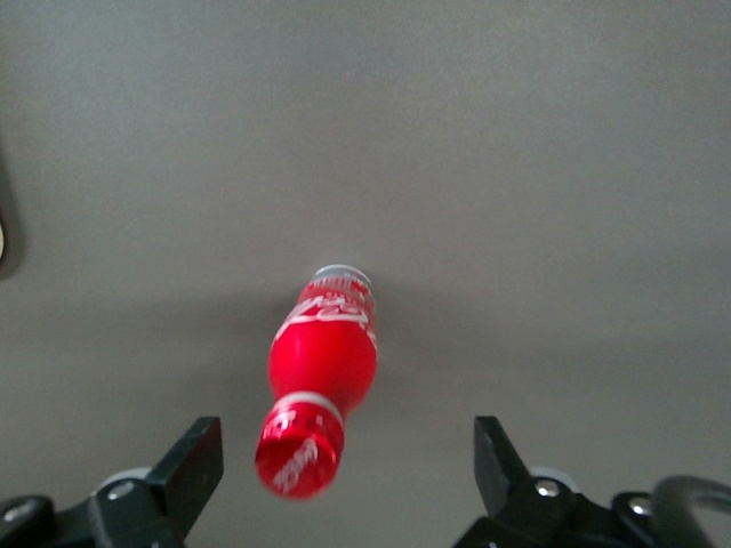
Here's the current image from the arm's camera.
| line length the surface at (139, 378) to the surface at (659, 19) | 0.399 m |
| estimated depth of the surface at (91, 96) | 0.263 m |
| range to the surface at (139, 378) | 0.302 m |
